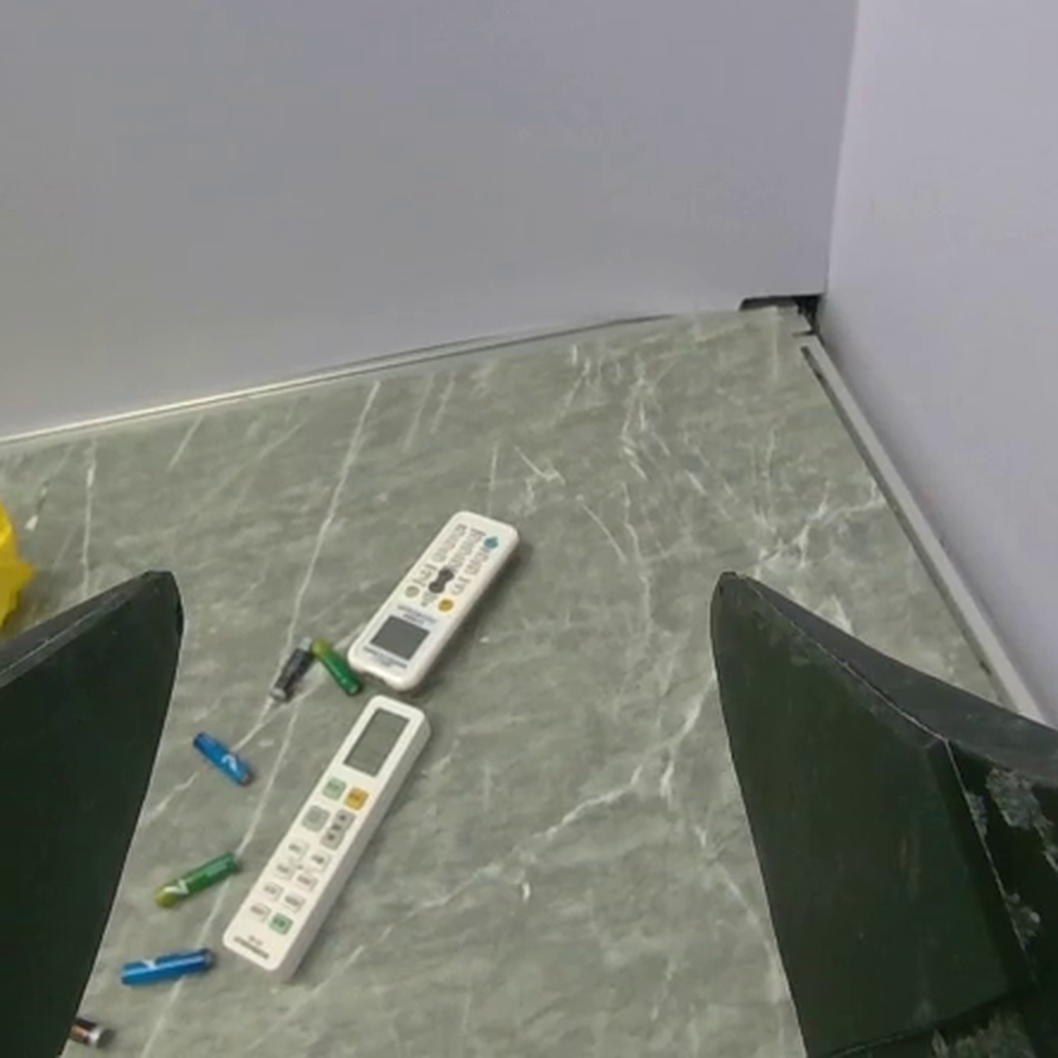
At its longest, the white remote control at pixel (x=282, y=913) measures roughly 5.8 inches.
